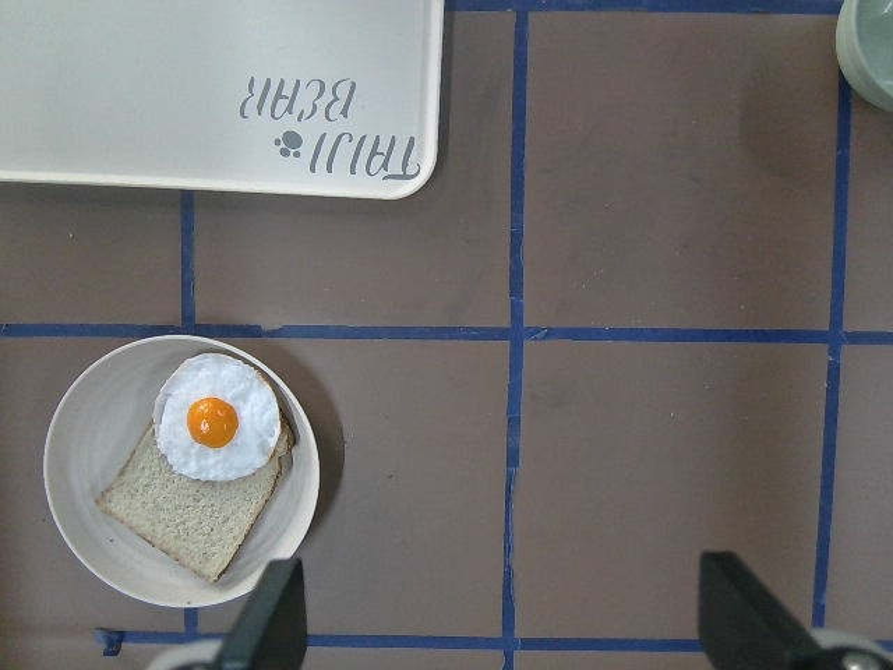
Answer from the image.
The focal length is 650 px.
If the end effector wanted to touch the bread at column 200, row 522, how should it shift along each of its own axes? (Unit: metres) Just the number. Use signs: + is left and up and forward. [0.195, -0.114, 0.304]
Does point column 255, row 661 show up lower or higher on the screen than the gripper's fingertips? Lower.
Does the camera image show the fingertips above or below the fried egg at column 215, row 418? Below.
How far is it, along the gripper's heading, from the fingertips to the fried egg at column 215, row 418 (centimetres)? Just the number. 29.3
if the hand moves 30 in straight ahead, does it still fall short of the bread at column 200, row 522 No.
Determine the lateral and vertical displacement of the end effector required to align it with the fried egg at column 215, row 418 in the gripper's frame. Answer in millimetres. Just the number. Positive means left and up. [177, -33]
